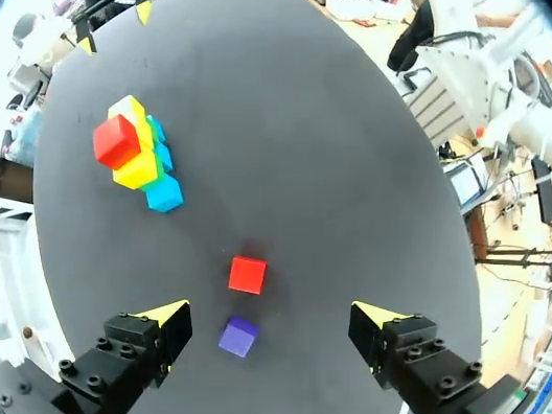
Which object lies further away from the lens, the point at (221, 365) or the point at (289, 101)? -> the point at (289, 101)
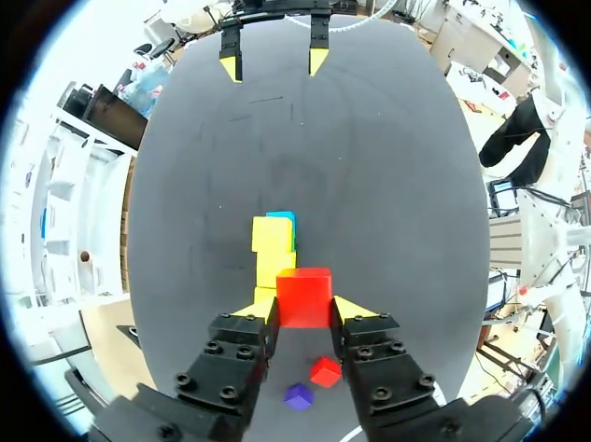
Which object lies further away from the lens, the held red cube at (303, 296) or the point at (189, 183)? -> the point at (189, 183)
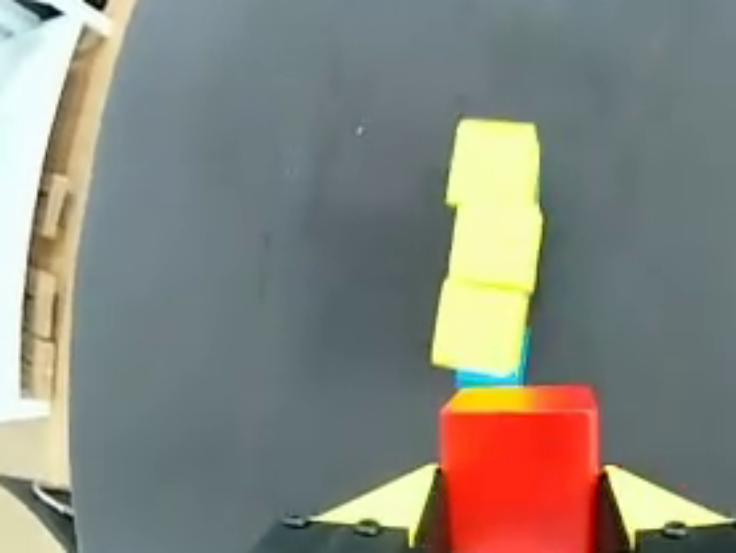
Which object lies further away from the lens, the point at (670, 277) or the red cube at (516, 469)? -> the point at (670, 277)
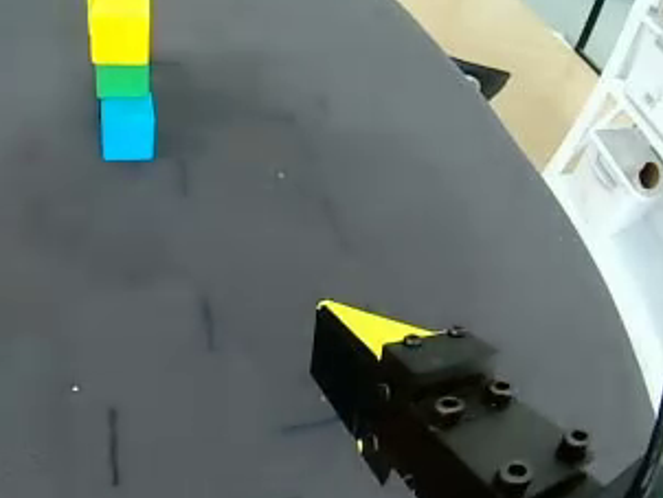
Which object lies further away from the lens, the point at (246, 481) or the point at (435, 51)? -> the point at (435, 51)
